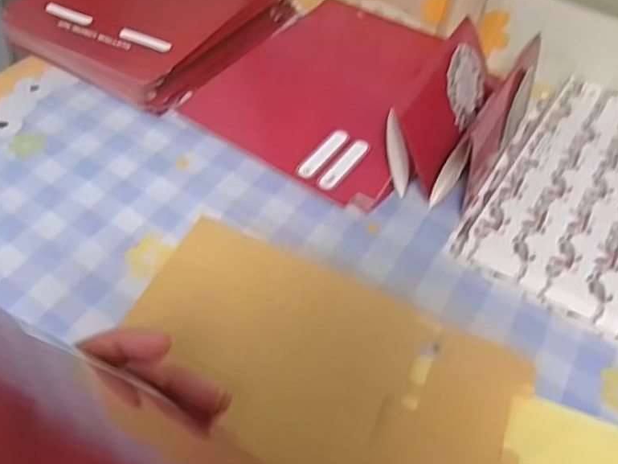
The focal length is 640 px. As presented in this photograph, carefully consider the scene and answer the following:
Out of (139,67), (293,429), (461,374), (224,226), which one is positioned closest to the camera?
(293,429)

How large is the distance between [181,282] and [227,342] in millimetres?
56

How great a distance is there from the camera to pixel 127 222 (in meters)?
0.474

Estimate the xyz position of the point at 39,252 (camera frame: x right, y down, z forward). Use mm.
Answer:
(-195, 16, 446)

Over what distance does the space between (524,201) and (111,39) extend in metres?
0.386

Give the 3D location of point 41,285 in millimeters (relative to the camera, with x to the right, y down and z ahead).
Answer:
(-186, 38, 429)

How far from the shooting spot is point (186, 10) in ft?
1.988

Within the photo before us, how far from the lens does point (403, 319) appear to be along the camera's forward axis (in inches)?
18.12

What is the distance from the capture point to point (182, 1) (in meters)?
0.618

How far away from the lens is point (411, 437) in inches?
15.98

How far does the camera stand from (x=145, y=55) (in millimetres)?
561

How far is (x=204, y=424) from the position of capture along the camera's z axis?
297mm

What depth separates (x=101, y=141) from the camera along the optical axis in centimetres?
52.7

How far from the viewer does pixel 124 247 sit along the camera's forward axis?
0.460 metres

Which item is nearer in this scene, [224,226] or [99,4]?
[224,226]

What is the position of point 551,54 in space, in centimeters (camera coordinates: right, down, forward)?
(23.1, -17.3, 64.3)

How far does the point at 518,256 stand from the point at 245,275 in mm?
196

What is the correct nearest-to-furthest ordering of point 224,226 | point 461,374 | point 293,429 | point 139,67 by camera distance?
1. point 293,429
2. point 461,374
3. point 224,226
4. point 139,67

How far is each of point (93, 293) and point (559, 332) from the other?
12.57 inches

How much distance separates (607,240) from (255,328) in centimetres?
26.8

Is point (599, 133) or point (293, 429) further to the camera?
point (599, 133)

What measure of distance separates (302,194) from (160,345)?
251 mm
